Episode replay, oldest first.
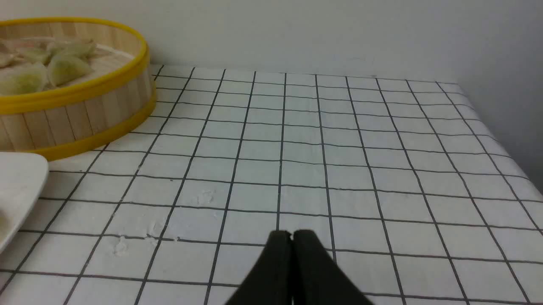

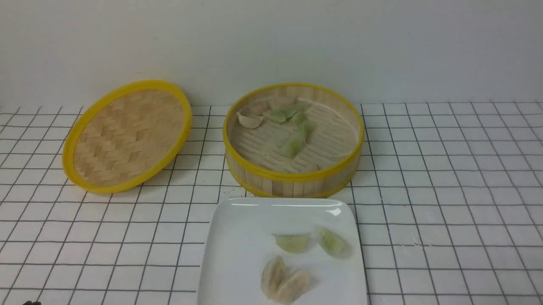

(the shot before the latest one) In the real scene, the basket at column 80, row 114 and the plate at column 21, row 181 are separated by 3.3 inches, point to point.
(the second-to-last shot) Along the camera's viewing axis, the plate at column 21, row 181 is 13.2 inches out.
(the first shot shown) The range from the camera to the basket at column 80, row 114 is 15.0 inches.
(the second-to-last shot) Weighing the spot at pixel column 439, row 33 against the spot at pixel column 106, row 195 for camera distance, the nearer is the spot at pixel column 106, row 195.
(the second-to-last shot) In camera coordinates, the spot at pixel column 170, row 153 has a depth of 16.3 inches.
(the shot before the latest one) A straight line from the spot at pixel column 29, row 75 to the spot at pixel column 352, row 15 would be 16.7 inches long.
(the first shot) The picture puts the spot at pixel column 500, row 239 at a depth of 13.2 inches.
